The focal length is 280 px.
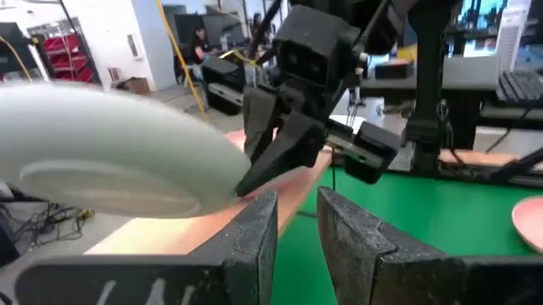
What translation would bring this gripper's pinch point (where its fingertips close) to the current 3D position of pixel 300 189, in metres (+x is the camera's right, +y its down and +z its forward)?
(0.029, 0.030, 0.285)

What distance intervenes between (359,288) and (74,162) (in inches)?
5.91

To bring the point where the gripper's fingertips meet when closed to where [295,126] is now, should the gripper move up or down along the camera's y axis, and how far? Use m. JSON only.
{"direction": "up", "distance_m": 0.042}

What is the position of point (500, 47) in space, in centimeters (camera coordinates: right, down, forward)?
(223.9, -106.8, 268.5)

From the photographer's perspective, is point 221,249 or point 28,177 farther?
point 28,177

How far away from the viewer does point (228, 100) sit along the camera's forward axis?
0.266 meters

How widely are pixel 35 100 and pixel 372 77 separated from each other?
1.082 metres

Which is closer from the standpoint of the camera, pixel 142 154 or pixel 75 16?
pixel 142 154

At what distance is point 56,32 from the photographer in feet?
18.340

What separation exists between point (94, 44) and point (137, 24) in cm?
127.4

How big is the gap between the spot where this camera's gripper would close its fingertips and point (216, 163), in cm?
8.6

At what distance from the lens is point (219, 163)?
0.181m

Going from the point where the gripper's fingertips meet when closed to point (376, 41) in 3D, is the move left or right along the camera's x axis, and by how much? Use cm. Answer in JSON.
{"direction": "right", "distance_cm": 9.3}

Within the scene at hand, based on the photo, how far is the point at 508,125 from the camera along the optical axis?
31.98 inches

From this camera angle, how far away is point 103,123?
137 mm

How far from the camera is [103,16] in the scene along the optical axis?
18.793ft

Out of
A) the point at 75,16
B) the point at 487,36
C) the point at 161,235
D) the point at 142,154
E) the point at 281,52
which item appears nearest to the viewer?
the point at 142,154

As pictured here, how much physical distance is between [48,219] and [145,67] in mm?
4577

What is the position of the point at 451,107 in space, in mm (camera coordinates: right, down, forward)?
(567, -152, 867)

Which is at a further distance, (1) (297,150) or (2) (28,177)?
(1) (297,150)

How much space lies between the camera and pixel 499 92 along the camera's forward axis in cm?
87.2

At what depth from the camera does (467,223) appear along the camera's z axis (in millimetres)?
502

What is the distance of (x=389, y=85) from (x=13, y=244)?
8.746 ft

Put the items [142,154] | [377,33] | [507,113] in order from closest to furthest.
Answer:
1. [142,154]
2. [377,33]
3. [507,113]

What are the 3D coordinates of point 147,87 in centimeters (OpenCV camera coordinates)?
(-284.9, -151.6, 615.4)

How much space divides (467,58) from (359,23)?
117.4cm

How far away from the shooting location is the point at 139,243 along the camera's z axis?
330 millimetres
